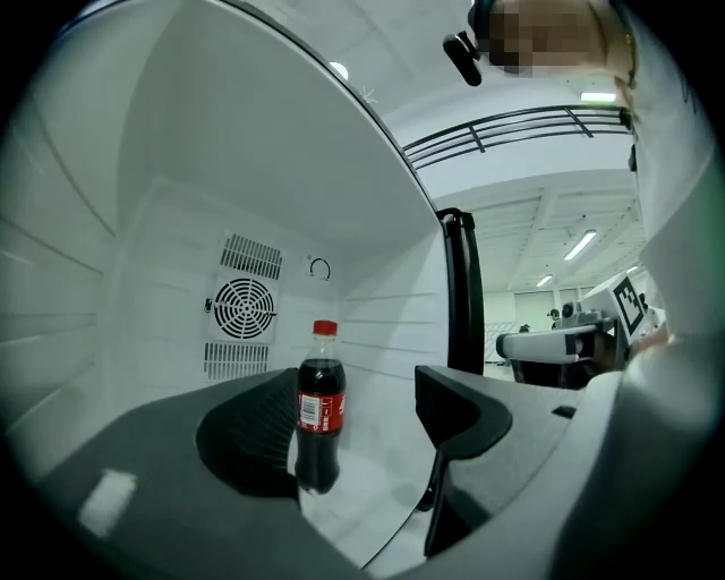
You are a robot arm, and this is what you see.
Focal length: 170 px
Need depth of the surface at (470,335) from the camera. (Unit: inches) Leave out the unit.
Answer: 8.1
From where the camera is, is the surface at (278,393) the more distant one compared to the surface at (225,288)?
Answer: No
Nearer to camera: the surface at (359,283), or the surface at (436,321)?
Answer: surface at (436,321)
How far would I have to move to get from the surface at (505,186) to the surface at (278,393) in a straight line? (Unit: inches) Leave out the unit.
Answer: 89.6
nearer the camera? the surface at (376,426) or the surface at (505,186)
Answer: surface at (376,426)
